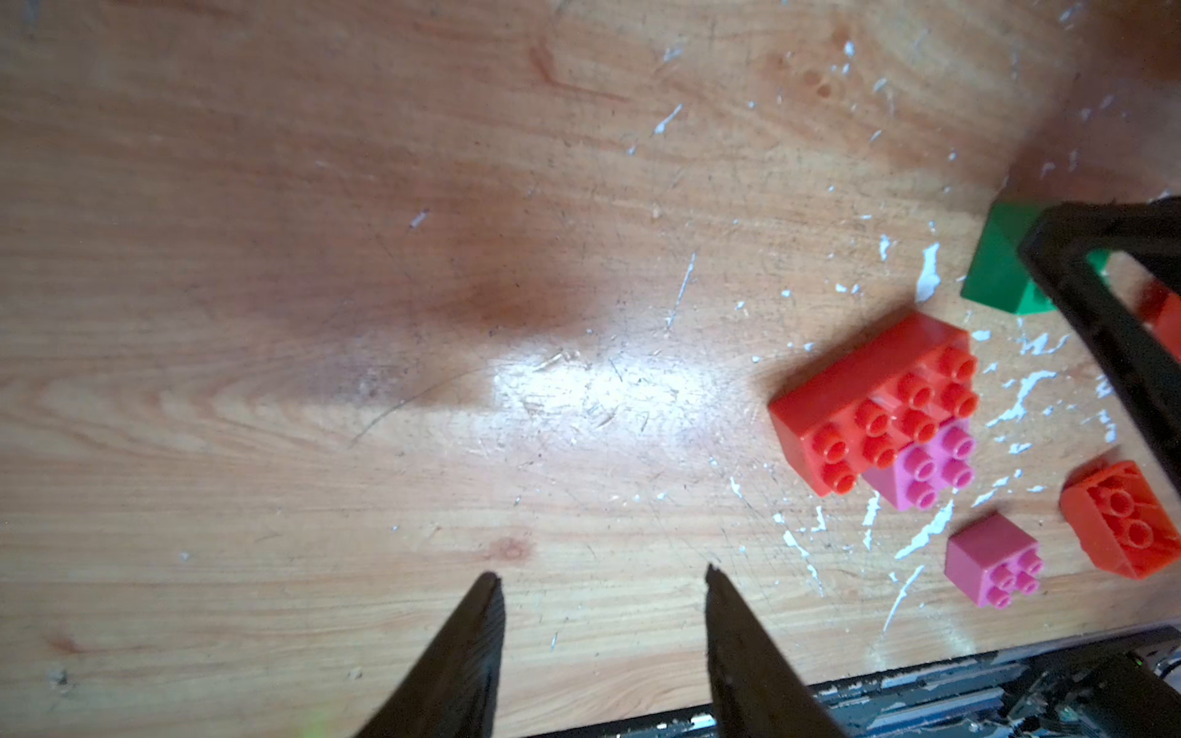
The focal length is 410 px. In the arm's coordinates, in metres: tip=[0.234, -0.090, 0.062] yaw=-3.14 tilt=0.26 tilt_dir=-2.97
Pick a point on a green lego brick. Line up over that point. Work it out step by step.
Green lego brick: at (998, 285)
Going straight down, the gripper lands at: (560, 457)
Gap right in the picture ≈ 0.150 m
Gap up in the picture ≈ 0.048 m
Picture right, in the arm's axes = (cos(yaw), sin(yaw)) = (cos(-3.14), sin(-3.14)) = (-1.000, -0.002)
Picture up, in the arm's axes = (-sin(yaw), cos(yaw)) = (0.002, -1.000)
Move = gap right * picture right + gap up * picture up = 0.150 * (-1.000, -0.002) + 0.048 * (0.002, -1.000) = (-0.150, -0.048) m
Target = tip + move = (0.234, -0.090) + (-0.150, -0.048) = (0.084, -0.138) m
Length of the move = sqrt((-0.150)^2 + (-0.048)^2) = 0.157 m
Lined up before moving (within 0.02 m)? 0.157 >= 0.02, so no
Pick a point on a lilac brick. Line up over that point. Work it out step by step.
Lilac brick: at (932, 467)
Going straight down, the gripper lands at: (560, 457)
Gap right in the picture ≈ 0.132 m
Gap up in the picture ≈ -0.011 m
Picture right, in the arm's axes = (cos(yaw), sin(yaw)) = (cos(-3.14), sin(-3.14)) = (-1.000, -0.002)
Picture up, in the arm's axes = (-sin(yaw), cos(yaw)) = (0.002, -1.000)
Move = gap right * picture right + gap up * picture up = 0.132 * (-1.000, -0.002) + (-0.011) * (0.002, -1.000) = (-0.132, 0.011) m
Target = tip + move = (0.234, -0.090) + (-0.132, 0.011) = (0.102, -0.079) m
Length of the move = sqrt((-0.132)^2 + 0.011^2) = 0.132 m
Lined up before moving (within 0.02 m)? 0.132 >= 0.02, so no
